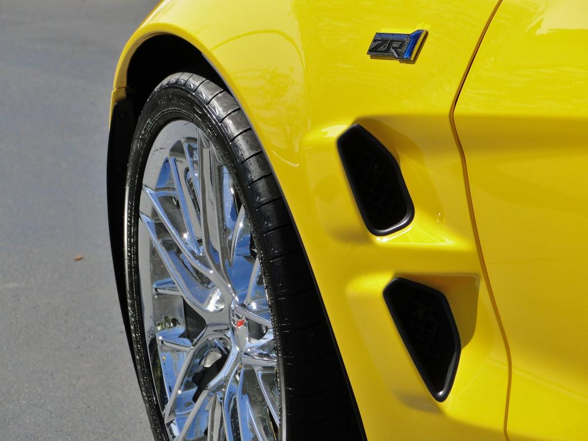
How long is the black mesh vent insert located at (426, 332) please? Give it in m.
Approx. 0.15 meters
What is the longest dimension of the wheel spoke located at (211, 207)? Give it in m.
Approx. 0.22 meters
How long does the wheel center cap measure from end to end? Give it in m.
Approx. 0.08 meters
